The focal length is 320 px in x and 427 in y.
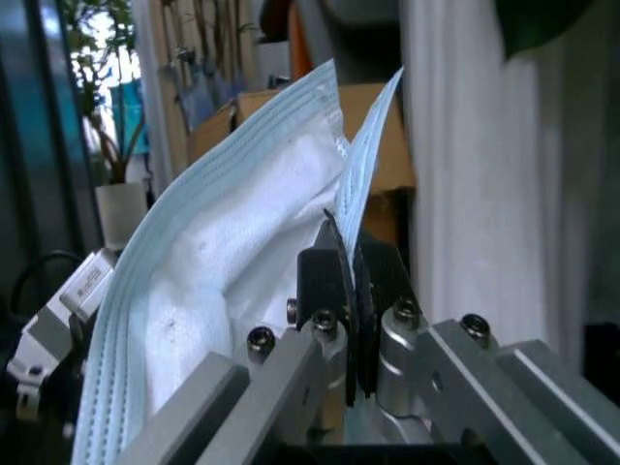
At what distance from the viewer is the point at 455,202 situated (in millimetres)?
531

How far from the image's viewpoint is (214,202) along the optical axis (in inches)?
6.46

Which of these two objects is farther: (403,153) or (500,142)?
(403,153)

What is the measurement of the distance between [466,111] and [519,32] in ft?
0.338

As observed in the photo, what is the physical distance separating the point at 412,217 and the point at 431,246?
83mm

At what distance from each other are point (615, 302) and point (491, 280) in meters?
0.481

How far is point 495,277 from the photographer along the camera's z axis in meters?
0.517

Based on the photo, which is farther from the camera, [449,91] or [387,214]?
[387,214]

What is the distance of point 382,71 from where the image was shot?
923 millimetres

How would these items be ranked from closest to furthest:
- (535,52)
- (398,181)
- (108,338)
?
(108,338)
(535,52)
(398,181)

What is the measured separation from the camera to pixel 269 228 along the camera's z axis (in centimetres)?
15.5

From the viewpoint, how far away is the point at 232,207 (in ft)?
0.532

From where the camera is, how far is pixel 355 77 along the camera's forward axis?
34.73 inches

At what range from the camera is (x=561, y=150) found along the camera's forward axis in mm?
489

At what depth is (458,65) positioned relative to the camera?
19.56 inches

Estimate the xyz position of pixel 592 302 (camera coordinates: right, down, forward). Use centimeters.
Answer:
(71.6, 12.6, 77.1)

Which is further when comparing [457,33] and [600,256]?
[600,256]

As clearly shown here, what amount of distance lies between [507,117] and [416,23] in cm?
20.8

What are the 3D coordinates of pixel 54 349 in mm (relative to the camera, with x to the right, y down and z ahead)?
(-176, 59, 214)

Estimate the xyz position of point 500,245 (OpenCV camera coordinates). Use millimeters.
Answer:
(317, 12, 507)

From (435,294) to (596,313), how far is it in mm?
529

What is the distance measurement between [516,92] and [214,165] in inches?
19.53

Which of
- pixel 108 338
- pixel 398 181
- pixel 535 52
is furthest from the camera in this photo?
pixel 398 181
